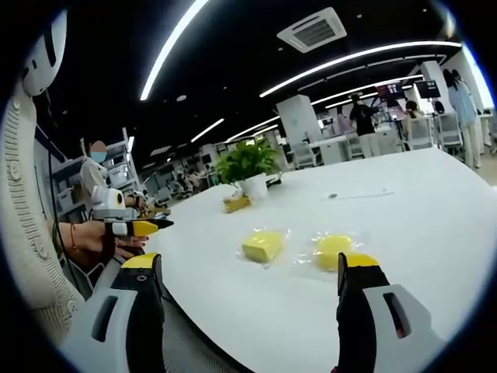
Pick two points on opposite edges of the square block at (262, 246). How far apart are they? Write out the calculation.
Actual size ≈ 10.5 cm
Endpoints: (241, 246), (283, 246)
Size in pixels = 283 − 241 = 42 px
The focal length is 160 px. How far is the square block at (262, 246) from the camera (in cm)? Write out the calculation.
Depth = focal length × actual size ÷ size in pixels = 160 × 10.5 ÷ 42 = 40.0 cm
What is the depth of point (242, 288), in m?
0.295
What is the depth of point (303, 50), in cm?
202.9
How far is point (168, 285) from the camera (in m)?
0.351
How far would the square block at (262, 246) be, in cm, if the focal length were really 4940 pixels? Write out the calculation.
Depth = focal length × actual size ÷ size in pixels = 4940 × 10.5 ÷ 42 = 1235.0 cm
